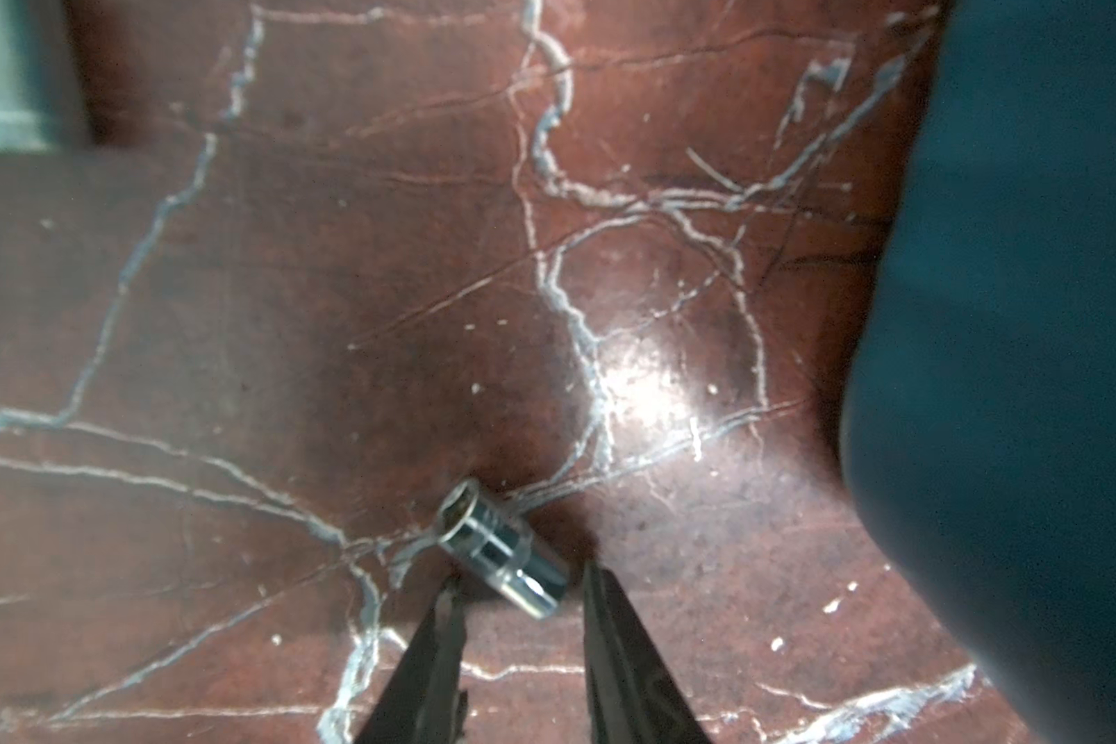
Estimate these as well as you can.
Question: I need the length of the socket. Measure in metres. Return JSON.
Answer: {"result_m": 0.031}

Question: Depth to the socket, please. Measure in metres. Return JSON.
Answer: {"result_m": 0.086}

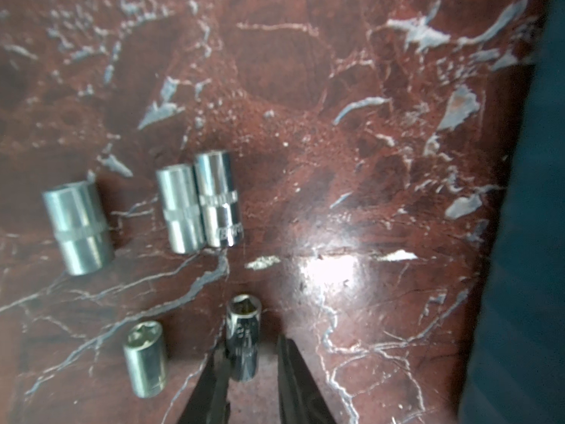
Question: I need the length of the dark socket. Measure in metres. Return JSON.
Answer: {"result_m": 0.029}

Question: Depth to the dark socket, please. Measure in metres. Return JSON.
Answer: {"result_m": 0.087}

